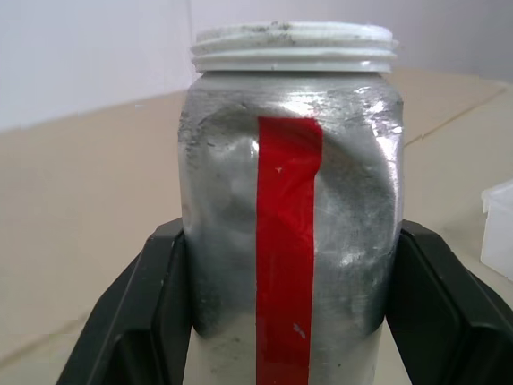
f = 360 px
What is the length of the lid located at (294,46) at its widest or tallest, whichever is longer? -> Measured along its longest side, the lid located at (294,46) is about 3.9 cm.
